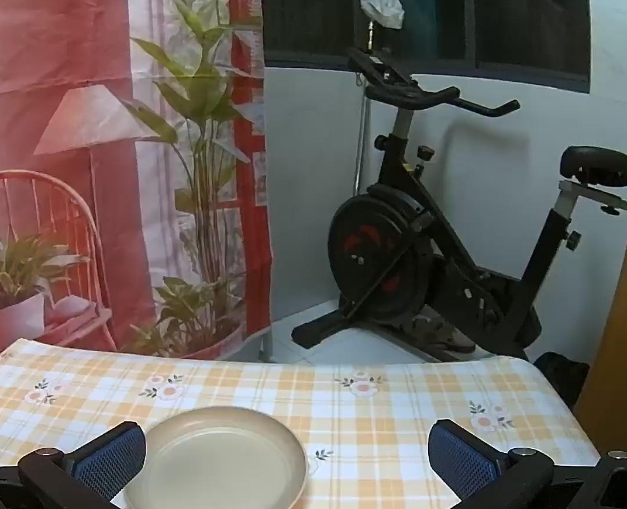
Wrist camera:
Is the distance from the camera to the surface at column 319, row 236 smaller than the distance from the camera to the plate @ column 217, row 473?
no
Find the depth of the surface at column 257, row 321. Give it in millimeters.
1261 mm
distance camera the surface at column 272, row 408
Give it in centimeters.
53.1 cm
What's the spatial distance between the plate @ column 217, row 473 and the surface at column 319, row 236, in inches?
54.7 in
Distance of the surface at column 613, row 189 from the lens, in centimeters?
96.4 cm
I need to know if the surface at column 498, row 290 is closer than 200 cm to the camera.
yes
